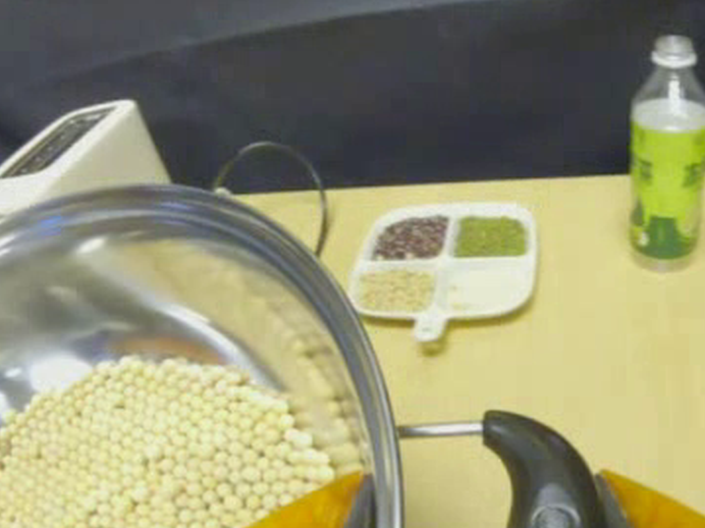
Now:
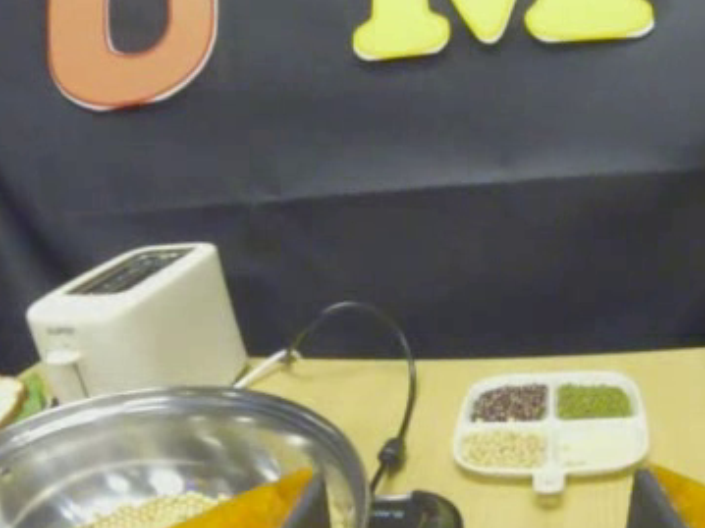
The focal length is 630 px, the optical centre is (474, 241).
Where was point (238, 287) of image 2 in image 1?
[164, 134]
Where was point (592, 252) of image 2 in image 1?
[508, 79]
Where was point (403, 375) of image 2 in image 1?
[316, 207]
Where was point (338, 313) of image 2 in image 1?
[255, 151]
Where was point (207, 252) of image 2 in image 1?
[127, 108]
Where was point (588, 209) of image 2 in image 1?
[501, 37]
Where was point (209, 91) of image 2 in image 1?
out of view
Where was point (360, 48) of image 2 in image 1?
out of view
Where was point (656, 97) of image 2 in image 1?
out of view
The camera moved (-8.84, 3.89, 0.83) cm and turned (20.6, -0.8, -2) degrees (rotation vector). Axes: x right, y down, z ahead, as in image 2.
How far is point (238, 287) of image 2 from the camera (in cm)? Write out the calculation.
Match in image 1: (164, 134)
Lens distortion: too large to triangulate
Depth by eye ≈ 79.1 cm
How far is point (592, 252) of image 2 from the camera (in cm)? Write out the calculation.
Match in image 1: (508, 79)
Lens distortion: too large to triangulate
Depth by eye ≈ 74.8 cm
